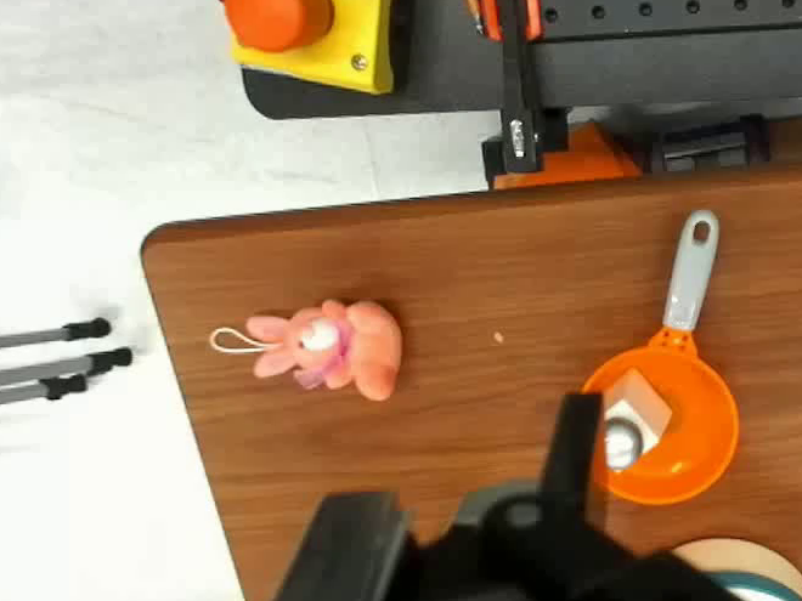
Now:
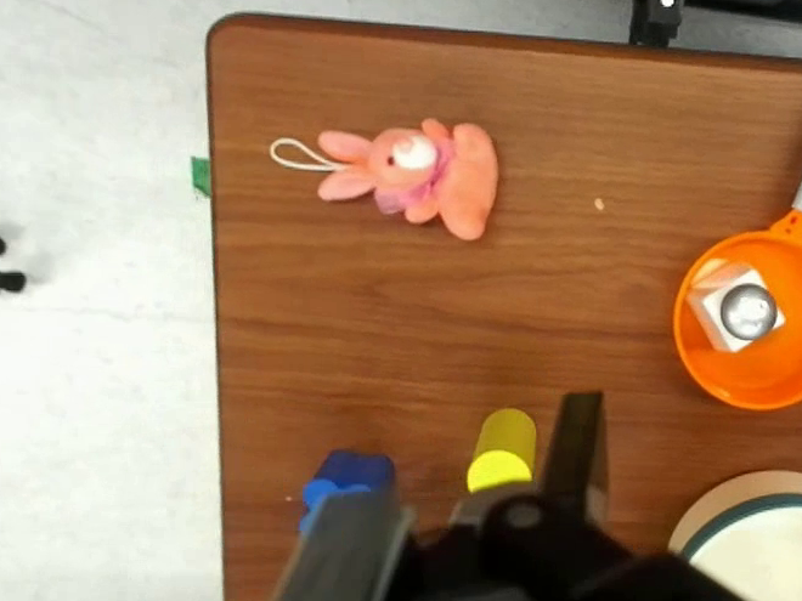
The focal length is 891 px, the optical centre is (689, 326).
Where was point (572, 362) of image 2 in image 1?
[507, 471]
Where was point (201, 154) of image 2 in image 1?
hidden
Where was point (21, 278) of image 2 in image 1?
[127, 352]
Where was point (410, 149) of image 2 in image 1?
[313, 335]
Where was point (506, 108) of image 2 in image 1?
[399, 270]
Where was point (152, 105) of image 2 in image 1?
[200, 181]
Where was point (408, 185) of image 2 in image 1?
[320, 362]
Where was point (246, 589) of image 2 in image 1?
out of view
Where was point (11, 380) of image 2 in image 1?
[141, 437]
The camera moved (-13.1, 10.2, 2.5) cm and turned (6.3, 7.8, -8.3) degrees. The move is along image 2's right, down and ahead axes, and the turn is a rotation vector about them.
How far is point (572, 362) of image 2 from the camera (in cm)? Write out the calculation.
In image 1: (507, 471)
Lens distortion: small
Without the rotation = (507, 471) rotated by (-6.3, -7.8, 8.3) degrees = (343, 543)
Shift in x = 343 − 572 = -229 px
Pixels from centre = 343 − 689 = -346 px
Depth = (focal length × move right − pixels from centre × move ahead) / shift = (891 × (-13.1) − (-346) × 2.5) / (-229) = (-11672.1 − (-865)) / (-229) = -10807.1 / (-229) = 47.2 cm
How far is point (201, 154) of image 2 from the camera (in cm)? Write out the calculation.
In image 1: hidden, so can't triangulate
Depth by eye ≈ 113.1 cm
